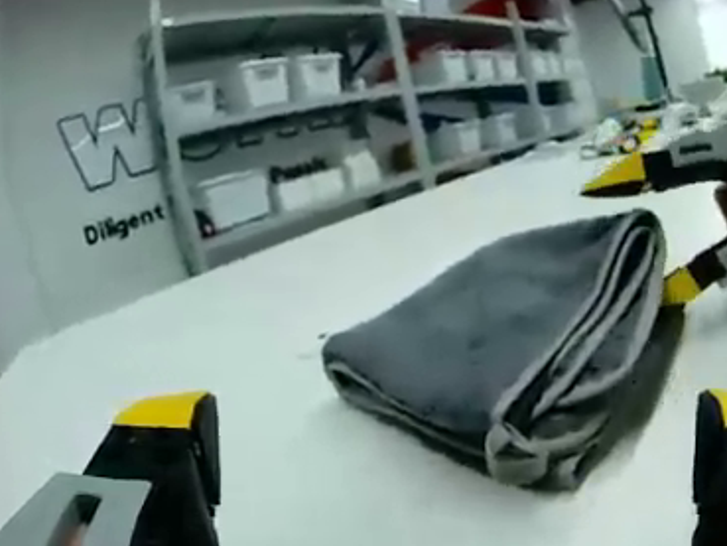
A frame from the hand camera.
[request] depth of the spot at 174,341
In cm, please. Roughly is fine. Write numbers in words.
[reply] fifty centimetres
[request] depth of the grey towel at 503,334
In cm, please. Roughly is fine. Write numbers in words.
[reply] twenty-one centimetres
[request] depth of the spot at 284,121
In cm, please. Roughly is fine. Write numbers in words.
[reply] two hundred sixty-eight centimetres
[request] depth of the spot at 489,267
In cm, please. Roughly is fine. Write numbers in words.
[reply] thirty centimetres
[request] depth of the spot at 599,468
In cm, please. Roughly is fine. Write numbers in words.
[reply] fifteen centimetres
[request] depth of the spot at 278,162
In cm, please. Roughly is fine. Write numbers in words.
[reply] two hundred seventy centimetres
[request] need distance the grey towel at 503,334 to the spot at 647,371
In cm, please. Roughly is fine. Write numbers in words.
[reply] nine centimetres
